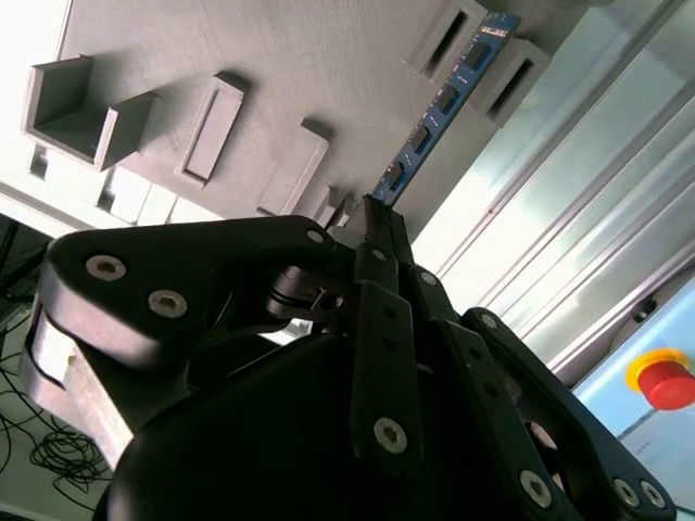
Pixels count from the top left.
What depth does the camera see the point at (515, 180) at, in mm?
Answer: 240 millimeters
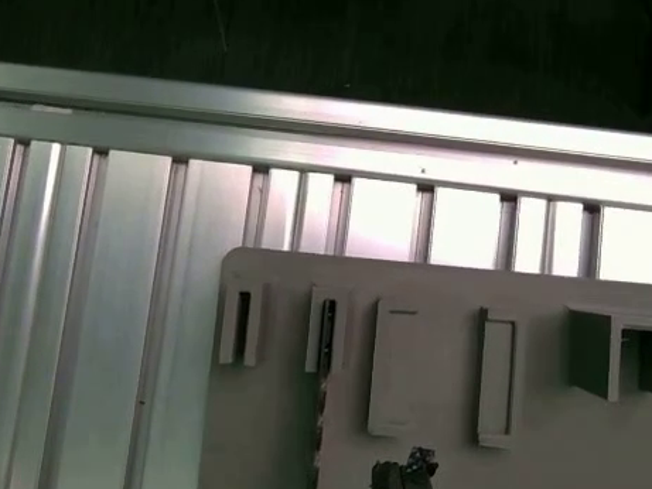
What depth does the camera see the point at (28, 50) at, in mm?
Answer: 1128 millimeters
